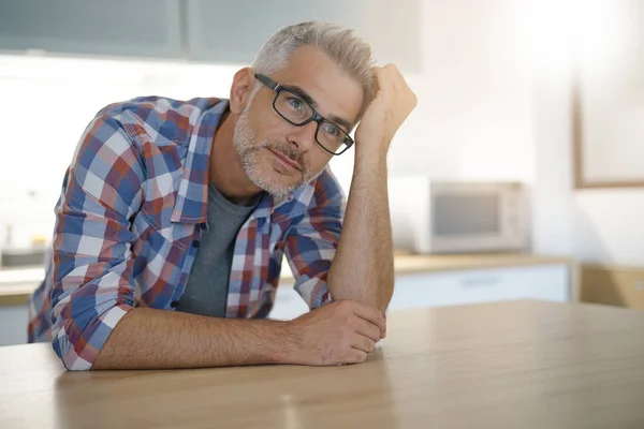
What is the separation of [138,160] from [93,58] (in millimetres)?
1705

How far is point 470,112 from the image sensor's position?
12.5 ft

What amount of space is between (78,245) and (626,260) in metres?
2.71

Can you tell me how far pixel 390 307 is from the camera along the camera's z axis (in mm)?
2889

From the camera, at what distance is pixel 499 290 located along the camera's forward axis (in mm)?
3135

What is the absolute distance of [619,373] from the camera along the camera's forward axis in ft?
3.32

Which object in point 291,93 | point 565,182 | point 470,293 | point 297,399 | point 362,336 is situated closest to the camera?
point 297,399

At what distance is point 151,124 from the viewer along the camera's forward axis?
55.4 inches

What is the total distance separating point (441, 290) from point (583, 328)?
159 cm

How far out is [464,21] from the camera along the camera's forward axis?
377cm

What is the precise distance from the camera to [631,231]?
10.8 ft

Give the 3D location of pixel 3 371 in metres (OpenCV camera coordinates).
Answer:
(-0.46, 0.22, 1.10)

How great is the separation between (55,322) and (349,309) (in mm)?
476

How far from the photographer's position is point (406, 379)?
1001mm

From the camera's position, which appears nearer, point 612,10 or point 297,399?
point 297,399

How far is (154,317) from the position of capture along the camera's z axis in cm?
114

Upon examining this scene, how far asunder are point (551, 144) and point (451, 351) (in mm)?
2581

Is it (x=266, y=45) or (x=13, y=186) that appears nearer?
(x=266, y=45)

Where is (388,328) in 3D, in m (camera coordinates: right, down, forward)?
(0.13, 0.22, 1.47)

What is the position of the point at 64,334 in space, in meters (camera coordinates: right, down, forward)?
(-0.38, 0.18, 1.14)

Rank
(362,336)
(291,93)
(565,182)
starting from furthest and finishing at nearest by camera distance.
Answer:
1. (565,182)
2. (291,93)
3. (362,336)

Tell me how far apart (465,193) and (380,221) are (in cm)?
194

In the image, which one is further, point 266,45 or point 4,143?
point 4,143
